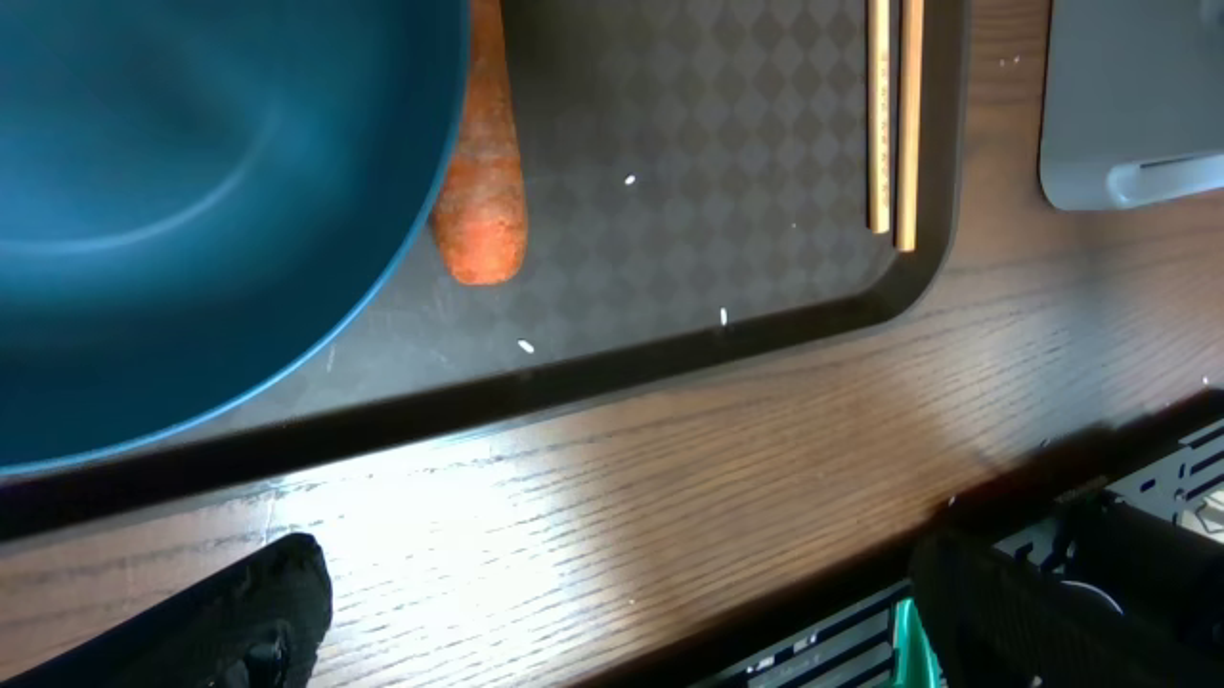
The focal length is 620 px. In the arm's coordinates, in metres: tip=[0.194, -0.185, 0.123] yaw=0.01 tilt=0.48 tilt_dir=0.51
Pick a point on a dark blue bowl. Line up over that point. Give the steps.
Dark blue bowl: pixel (226, 127)
Spot straight below the gripper: (452, 362)
Offset right in the image ~ -0.058 m
Offset up in the image ~ 0.074 m
Image right, in the arm's axes = (cos(yaw), sin(yaw)) = (cos(0.01), sin(0.01)) = (1.000, 0.010)
Image up, in the arm's axes = (-sin(yaw), cos(yaw)) = (-0.010, 1.000)
Move = offset right * image right + offset up * image up = -0.058 * (1.000, 0.010) + 0.074 * (-0.010, 1.000) = (-0.059, 0.073) m
Goal = tip + move = (0.194, -0.185) + (-0.059, 0.073) = (0.135, -0.112) m
Length of the move = sqrt((-0.059)**2 + 0.073**2) = 0.094 m
Lined up before moving (within 0.02 m)? 0.094 >= 0.02, so no
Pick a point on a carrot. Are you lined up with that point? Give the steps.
Carrot: pixel (482, 201)
Spot straight below the gripper: (452, 362)
Offset right in the image ~ 0.006 m
Offset up in the image ~ 0.054 m
Image right, in the arm's axes = (cos(yaw), sin(yaw)) = (cos(0.01), sin(0.01)) = (1.000, 0.010)
Image up, in the arm's axes = (-sin(yaw), cos(yaw)) = (-0.010, 1.000)
Move = offset right * image right + offset up * image up = 0.006 * (1.000, 0.010) + 0.054 * (-0.010, 1.000) = (0.005, 0.054) m
Goal = tip + move = (0.194, -0.185) + (0.005, 0.054) = (0.199, -0.131) m
Length of the move = sqrt(0.005**2 + 0.054**2) = 0.054 m
Lined up (within 0.02 m)? 0.054 >= 0.02, so no
